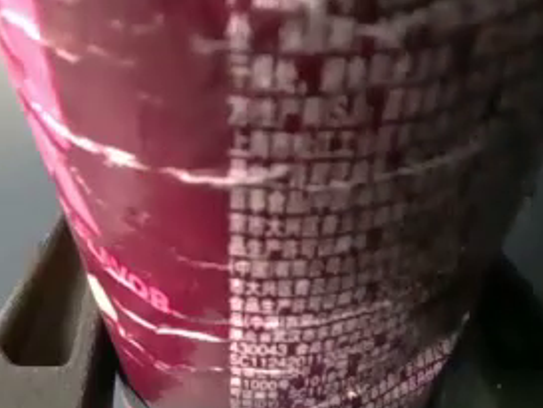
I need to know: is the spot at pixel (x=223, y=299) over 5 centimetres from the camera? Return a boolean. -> true
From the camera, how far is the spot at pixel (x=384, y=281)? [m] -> 0.064 metres
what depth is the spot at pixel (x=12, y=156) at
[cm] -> 21.9 centimetres
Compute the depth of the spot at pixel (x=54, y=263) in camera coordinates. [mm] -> 98 millimetres
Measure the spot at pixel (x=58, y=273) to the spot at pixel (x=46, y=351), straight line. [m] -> 0.013 metres
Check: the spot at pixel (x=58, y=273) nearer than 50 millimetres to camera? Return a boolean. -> false
